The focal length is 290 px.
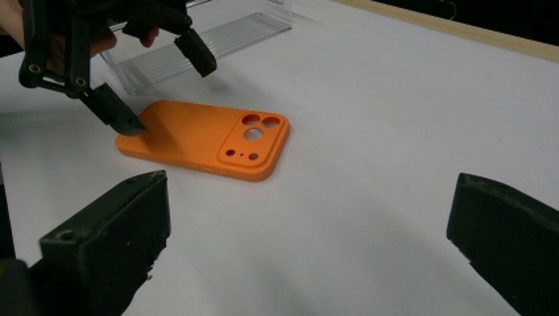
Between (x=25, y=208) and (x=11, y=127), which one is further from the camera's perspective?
(x=11, y=127)

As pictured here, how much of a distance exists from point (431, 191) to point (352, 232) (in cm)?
6.9

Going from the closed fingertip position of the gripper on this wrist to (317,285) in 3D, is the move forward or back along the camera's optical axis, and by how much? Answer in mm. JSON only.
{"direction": "forward", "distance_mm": 58}

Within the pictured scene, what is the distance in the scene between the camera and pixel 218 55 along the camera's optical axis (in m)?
0.39

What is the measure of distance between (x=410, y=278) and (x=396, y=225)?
35 mm

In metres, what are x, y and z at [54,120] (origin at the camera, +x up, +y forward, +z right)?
(0.042, 0.321, -0.254)

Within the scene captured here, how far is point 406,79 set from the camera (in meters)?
0.31

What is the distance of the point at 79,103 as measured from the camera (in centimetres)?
34.0

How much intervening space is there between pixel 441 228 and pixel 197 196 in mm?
176

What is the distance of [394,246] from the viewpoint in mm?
182

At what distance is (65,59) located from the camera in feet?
0.61

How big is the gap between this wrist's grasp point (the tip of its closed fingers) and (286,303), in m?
0.09

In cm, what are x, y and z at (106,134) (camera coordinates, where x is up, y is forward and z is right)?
(2.4, 29.3, -17.8)

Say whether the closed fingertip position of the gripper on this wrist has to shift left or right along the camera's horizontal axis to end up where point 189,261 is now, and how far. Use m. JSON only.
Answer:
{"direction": "left", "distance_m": 0.069}

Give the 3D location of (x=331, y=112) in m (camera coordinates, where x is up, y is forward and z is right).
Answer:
(0.045, 0.283, 0.051)

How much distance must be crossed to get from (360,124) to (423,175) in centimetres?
7.4

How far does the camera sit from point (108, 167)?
0.26m

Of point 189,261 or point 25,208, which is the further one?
point 25,208

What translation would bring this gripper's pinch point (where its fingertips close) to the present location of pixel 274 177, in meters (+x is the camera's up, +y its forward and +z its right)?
(-0.009, 0.120, -0.013)

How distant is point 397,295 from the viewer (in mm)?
162

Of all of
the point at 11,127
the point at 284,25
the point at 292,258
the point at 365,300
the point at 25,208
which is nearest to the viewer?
the point at 365,300

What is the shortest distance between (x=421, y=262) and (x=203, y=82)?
0.962ft

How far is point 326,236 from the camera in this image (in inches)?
7.55

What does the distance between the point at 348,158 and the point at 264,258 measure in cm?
10.7

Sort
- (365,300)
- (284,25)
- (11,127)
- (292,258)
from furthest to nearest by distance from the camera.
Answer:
(284,25)
(11,127)
(292,258)
(365,300)

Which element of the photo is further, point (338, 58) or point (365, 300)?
point (338, 58)

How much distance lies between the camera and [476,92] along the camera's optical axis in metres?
0.28
